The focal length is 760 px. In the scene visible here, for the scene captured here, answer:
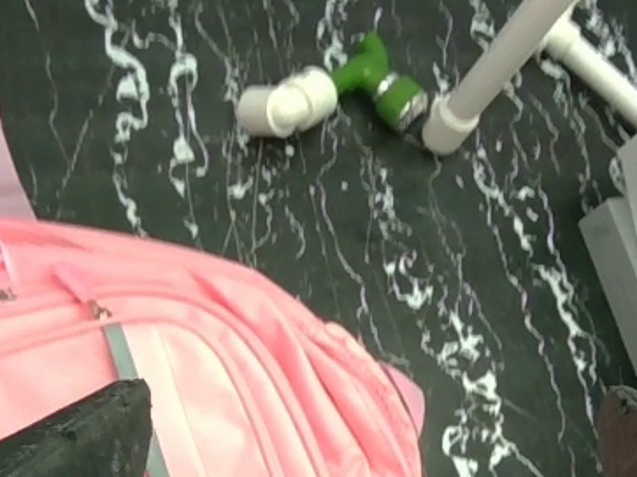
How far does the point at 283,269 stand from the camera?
1.786 feet

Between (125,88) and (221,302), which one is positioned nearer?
(221,302)

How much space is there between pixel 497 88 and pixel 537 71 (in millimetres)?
181

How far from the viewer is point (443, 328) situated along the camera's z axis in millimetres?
559

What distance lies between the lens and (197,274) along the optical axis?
1.534ft

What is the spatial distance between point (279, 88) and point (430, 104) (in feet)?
0.505

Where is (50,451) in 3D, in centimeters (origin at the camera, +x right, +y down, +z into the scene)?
(-3.7, 3.0, 10.6)

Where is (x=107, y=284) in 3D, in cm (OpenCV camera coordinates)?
(-12.0, 2.8, 44.6)

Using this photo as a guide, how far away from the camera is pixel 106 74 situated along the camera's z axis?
574 millimetres

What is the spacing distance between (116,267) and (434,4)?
0.407 metres

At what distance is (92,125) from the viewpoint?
0.552 meters

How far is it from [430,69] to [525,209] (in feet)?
0.488

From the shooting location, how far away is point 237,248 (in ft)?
1.778

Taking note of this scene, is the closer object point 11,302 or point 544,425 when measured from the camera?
point 11,302

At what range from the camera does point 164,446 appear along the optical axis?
393mm

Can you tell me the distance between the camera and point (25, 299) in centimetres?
43.1

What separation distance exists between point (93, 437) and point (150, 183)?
17.16 inches

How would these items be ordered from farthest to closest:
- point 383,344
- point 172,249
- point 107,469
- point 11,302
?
point 383,344 → point 172,249 → point 11,302 → point 107,469

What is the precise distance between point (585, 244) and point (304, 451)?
34.2 centimetres

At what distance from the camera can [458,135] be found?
0.598m

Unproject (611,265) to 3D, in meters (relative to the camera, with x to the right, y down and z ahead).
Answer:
(0.243, 0.022, 0.611)

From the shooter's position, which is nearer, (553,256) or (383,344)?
(383,344)

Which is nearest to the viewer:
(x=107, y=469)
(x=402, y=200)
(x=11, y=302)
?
(x=107, y=469)
